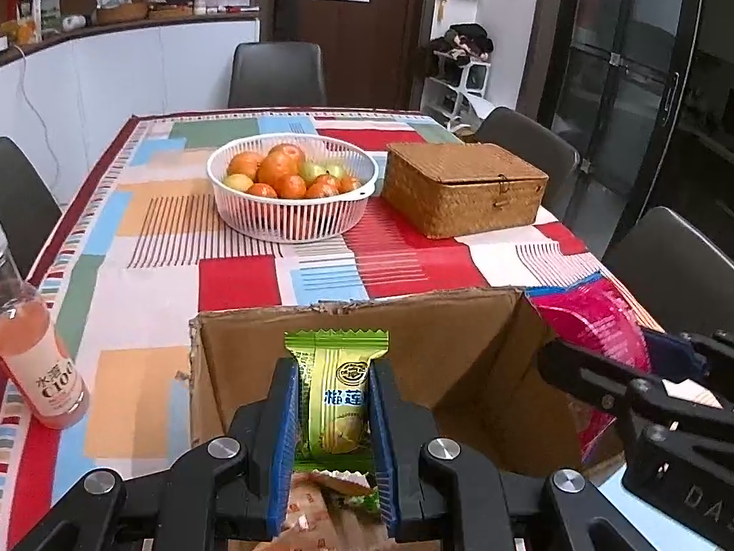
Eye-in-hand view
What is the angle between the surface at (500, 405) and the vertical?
3°

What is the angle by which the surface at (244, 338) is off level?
87°

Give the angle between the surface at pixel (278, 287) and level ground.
0°

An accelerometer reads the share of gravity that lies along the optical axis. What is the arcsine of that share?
37°

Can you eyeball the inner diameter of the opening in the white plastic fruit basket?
251 millimeters

